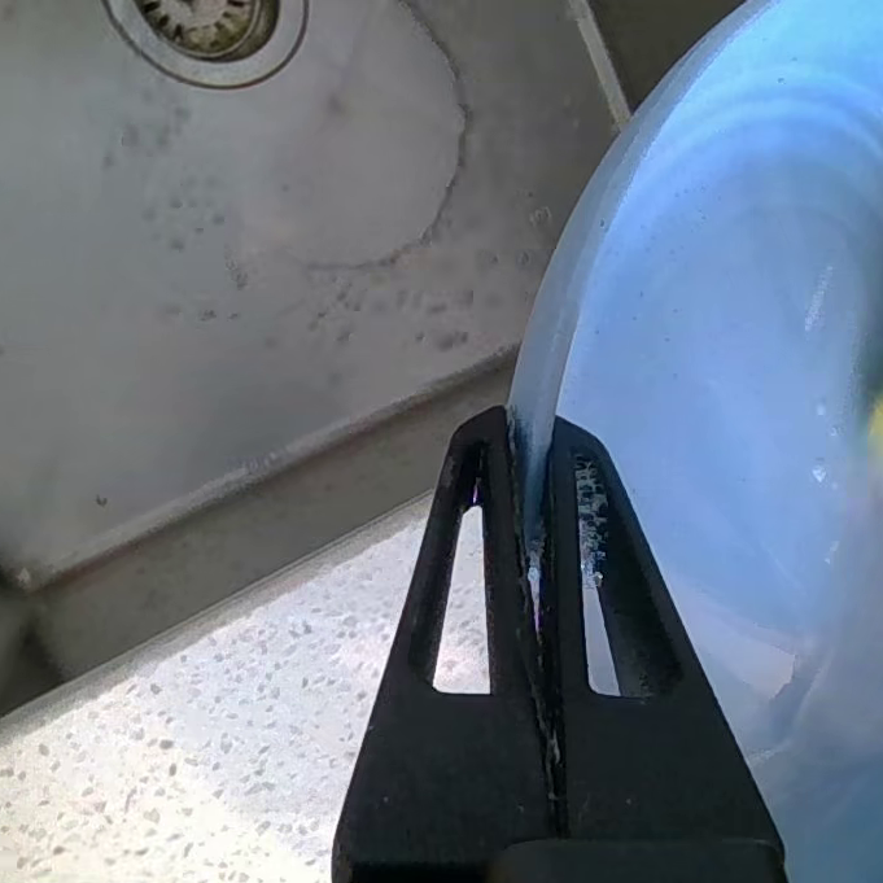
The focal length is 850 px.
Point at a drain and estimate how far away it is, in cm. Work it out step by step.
Position in the image: (221, 43)
Edges: (131, 44), (298, 44)
Span in pixels = 298 − 131 = 167 px
Physical span ≈ 9.7 cm
Depth = focal length × physical span / span in pixels = 850 × 9.7 / 167 = 49.4 cm
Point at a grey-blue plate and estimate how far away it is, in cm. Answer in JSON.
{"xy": [821, 218], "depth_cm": 19.1}
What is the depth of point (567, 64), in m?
0.580
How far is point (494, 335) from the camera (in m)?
0.553
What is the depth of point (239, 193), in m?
0.490
